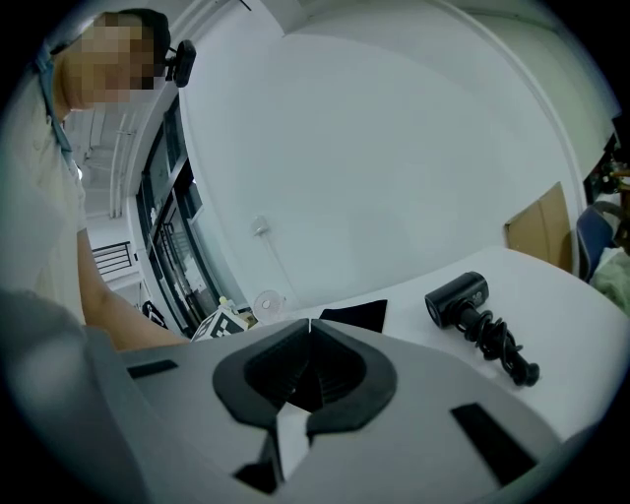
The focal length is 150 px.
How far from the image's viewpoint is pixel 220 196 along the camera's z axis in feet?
2.820

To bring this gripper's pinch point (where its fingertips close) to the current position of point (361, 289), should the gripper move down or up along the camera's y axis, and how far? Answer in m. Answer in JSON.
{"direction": "down", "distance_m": 0.138}

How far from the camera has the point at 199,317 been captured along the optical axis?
6.537 ft

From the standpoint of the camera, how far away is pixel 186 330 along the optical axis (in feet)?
8.727

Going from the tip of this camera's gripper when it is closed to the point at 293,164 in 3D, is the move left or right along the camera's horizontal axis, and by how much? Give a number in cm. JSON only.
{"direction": "left", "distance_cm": 8.0}

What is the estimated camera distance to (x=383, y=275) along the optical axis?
0.608 metres

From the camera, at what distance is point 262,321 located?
2.015ft

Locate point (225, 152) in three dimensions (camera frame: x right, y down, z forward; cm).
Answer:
(-55.3, -61.9, 77.5)

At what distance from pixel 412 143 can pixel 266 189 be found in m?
0.706

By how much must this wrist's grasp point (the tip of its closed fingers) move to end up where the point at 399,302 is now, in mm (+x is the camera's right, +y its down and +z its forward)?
(257, 103, 273)

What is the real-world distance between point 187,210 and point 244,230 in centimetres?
156.9

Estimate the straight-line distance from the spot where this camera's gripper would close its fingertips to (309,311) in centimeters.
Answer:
60.8

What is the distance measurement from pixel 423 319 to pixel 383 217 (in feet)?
1.350

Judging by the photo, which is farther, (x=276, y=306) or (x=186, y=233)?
(x=186, y=233)

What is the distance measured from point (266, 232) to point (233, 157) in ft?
1.721

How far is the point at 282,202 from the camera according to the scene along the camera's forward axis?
70.9 centimetres

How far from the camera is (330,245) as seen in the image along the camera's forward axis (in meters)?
0.669

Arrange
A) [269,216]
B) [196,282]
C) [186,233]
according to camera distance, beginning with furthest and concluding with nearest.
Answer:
[196,282] > [186,233] > [269,216]

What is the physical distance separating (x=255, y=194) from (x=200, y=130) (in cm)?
88.6

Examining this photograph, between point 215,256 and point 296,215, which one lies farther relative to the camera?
point 215,256

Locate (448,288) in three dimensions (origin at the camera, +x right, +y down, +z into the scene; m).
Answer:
(0.254, 0.075, 0.216)

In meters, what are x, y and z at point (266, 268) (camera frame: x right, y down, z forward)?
(-0.266, 0.113, 0.834)

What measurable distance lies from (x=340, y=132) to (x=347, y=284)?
0.687 m

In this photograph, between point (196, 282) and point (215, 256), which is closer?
point (215, 256)

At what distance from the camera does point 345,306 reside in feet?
1.769

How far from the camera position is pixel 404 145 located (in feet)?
1.529

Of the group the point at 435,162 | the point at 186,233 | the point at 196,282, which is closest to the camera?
the point at 435,162
